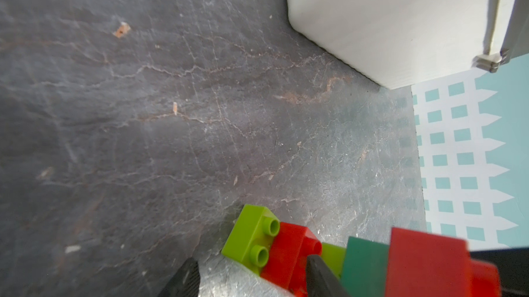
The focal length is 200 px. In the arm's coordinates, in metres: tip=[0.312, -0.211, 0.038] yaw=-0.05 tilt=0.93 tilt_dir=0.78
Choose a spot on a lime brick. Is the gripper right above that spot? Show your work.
Lime brick: at (255, 231)
Where the gripper would land: (233, 262)
Gap right in the picture ≈ 0.010 m
Gap up in the picture ≈ 0.015 m
Picture right, in the arm's axes = (cos(yaw), sin(yaw)) = (cos(-0.05), sin(-0.05)) = (0.999, -0.050)
Picture up, in the arm's axes = (-sin(yaw), cos(yaw)) = (0.050, 0.999)
Move = gap right · picture right + gap up · picture up = 0.010 · (0.999, -0.050) + 0.015 · (0.050, 0.999) = (0.011, 0.014) m
New position = tip + move = (0.312, -0.211) + (0.011, 0.014) = (0.323, -0.197) m
Length of the move = √(0.011² + 0.014²) = 0.018 m
Lined up (within 0.02 m)? 0.018 < 0.02, so yes
